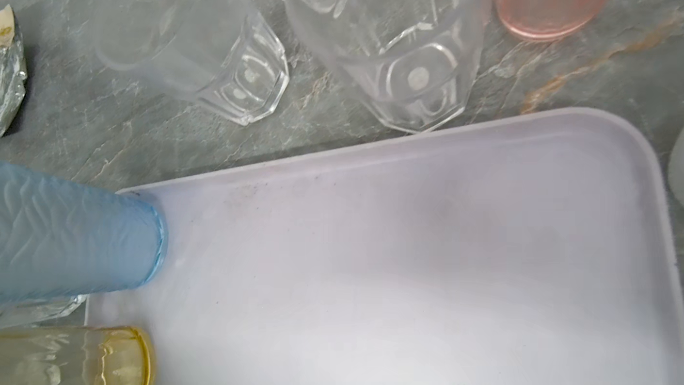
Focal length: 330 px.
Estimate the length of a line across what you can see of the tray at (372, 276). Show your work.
Physical span ~ 39.1 cm
Edges: (87, 311), (683, 311)
Span in pixels = 683 - 87 = 596 px
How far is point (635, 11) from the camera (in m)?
0.167
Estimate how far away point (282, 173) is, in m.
0.226
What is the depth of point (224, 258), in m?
0.237
